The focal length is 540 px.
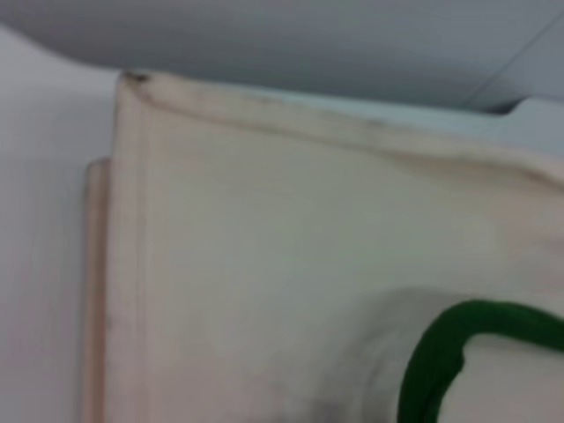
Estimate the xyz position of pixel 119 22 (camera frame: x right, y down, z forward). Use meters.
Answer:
(-0.124, -0.152, 0.429)

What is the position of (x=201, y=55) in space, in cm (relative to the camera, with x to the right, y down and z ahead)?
(-6.5, -13.9, 47.3)

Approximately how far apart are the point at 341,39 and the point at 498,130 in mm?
221

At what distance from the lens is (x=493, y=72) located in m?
0.557

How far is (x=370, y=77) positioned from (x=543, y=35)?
0.165 meters

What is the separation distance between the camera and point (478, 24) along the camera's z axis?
19.17 inches

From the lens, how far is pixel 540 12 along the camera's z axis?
486 mm

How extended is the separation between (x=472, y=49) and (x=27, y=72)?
1.289ft

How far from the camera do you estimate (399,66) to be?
1.718 ft

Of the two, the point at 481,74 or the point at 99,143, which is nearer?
the point at 99,143

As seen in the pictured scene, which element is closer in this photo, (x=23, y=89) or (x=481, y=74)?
(x=23, y=89)

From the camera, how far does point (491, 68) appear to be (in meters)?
0.548

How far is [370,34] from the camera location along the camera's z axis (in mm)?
479

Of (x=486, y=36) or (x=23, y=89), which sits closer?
(x=23, y=89)

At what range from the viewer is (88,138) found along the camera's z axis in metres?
0.396

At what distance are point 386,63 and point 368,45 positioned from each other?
3.5 cm

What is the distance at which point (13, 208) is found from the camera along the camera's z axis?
1.147 ft

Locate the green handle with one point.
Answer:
[440,352]
